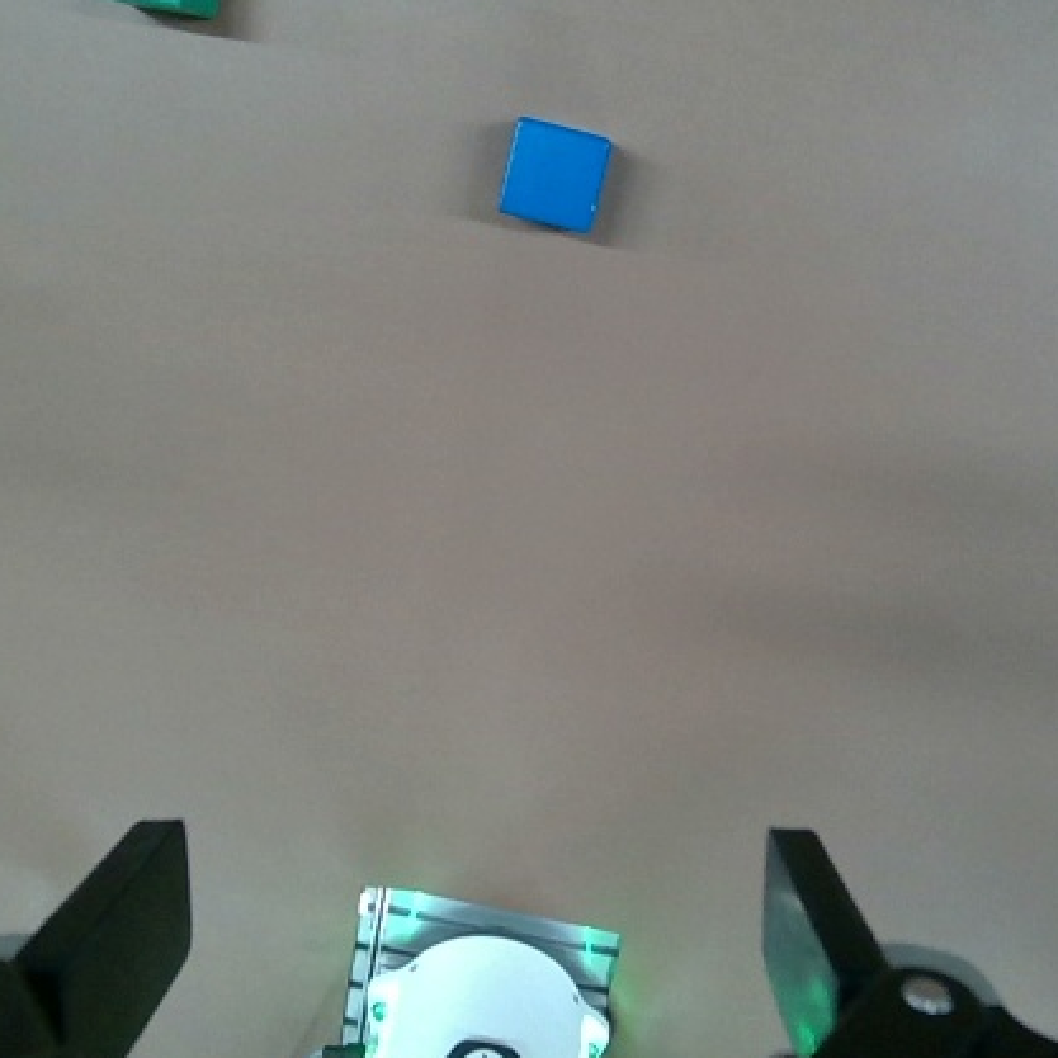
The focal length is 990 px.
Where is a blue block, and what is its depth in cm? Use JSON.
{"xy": [559, 163], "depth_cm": 50.9}
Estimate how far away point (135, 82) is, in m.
0.556
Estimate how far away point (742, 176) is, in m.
0.555
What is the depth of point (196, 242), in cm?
58.4
